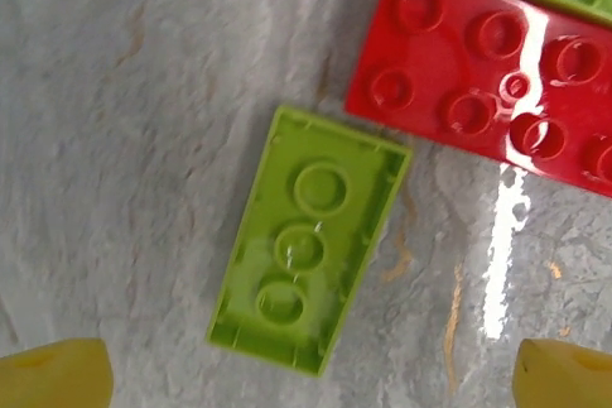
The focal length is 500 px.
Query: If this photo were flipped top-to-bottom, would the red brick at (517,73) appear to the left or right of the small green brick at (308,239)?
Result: Right
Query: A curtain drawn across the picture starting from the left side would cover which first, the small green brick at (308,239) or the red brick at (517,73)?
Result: The small green brick
